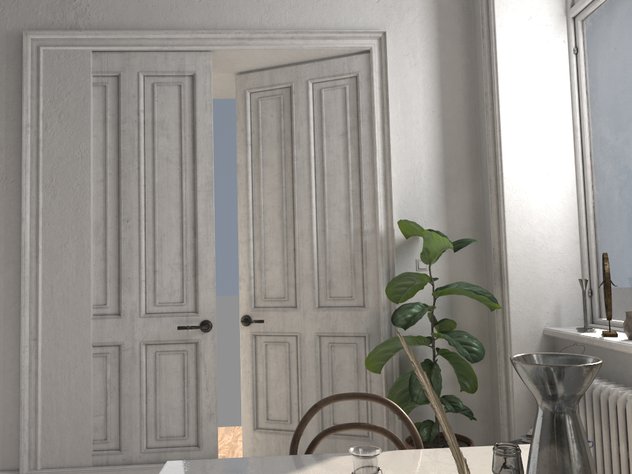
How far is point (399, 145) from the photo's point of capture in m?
3.68

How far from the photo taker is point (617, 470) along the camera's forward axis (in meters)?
2.40

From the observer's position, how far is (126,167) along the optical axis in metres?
3.59

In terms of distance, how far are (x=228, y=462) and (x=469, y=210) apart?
8.70 ft

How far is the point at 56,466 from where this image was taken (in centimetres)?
342

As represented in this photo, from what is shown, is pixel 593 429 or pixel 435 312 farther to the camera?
pixel 435 312

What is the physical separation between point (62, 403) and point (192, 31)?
99.7 inches

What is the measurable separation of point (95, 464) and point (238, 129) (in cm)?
245

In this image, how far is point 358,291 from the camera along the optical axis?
369cm

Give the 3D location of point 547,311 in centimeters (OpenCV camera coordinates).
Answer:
(139, 42, 329)

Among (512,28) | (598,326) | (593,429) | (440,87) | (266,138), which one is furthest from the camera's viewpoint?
(266,138)

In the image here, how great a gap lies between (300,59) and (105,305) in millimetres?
2137

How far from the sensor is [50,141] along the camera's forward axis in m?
3.55

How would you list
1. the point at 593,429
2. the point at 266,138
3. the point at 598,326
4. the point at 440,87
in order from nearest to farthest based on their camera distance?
the point at 593,429, the point at 598,326, the point at 440,87, the point at 266,138

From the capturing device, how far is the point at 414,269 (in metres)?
3.63

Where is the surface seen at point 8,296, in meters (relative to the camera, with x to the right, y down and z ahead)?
(-1.95, 0.35, 3.47)

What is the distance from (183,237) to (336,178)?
1.11 m

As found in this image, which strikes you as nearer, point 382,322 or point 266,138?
point 382,322

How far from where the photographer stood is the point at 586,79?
331 centimetres

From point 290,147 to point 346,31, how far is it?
0.87m

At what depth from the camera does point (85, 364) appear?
3471mm

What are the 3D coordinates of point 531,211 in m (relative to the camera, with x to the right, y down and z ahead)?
(1.31, -0.18, 3.33)

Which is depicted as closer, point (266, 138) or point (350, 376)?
point (350, 376)
